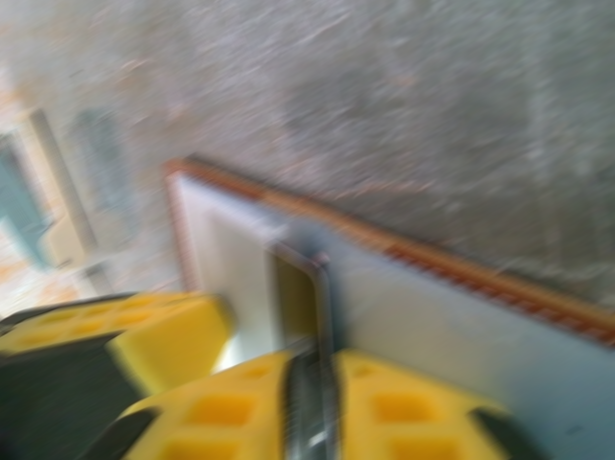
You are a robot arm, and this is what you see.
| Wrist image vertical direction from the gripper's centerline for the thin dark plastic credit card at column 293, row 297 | Up |
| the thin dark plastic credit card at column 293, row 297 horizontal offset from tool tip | Left: 0.5 centimeters |
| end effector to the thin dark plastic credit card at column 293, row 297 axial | 0.9 centimeters |
